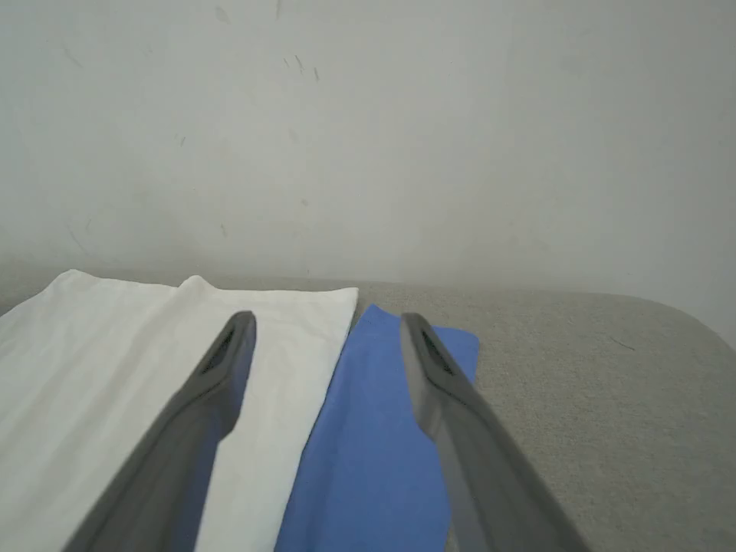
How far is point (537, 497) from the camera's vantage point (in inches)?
2.43

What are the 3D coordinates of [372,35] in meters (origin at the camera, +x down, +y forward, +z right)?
(-0.247, 0.386, 0.004)

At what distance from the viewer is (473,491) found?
0.214ft

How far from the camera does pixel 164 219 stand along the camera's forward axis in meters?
0.537

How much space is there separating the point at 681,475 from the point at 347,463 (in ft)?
0.677

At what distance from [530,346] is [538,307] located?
2.83 inches

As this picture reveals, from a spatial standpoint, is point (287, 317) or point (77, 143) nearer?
point (287, 317)

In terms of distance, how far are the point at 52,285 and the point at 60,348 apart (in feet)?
0.453

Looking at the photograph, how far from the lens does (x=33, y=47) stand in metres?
0.399

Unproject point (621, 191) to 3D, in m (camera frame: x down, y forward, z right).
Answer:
(-0.100, 0.469, 0.296)

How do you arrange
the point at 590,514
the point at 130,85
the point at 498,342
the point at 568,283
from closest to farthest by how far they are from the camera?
the point at 590,514 < the point at 498,342 < the point at 130,85 < the point at 568,283

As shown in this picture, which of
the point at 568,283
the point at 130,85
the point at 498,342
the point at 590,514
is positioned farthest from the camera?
the point at 568,283

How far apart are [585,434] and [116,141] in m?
0.594

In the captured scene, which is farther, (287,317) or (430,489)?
(287,317)

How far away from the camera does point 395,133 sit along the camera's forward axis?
0.445 m

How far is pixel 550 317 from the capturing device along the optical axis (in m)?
0.384

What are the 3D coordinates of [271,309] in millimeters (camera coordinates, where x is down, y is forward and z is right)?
(33, 364, -95)

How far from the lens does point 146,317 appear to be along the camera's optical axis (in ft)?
1.143

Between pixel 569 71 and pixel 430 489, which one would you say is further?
pixel 569 71

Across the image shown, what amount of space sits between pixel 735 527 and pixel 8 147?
841 mm

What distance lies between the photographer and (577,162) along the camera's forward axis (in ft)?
1.486

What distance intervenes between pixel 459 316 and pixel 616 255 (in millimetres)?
282

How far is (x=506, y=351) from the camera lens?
33.3 centimetres
